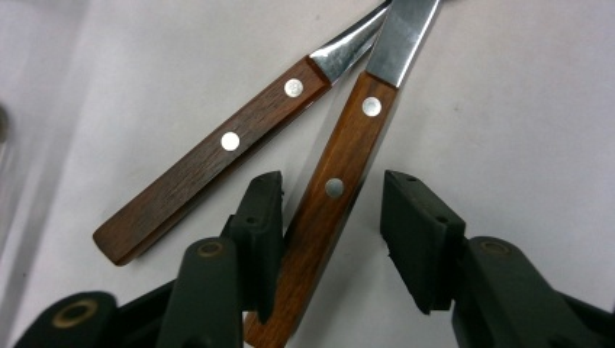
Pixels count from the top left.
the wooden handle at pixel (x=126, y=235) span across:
1.3 centimeters
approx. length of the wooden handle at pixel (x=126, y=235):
9.6 centimeters
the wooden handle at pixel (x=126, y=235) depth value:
10.8 centimeters
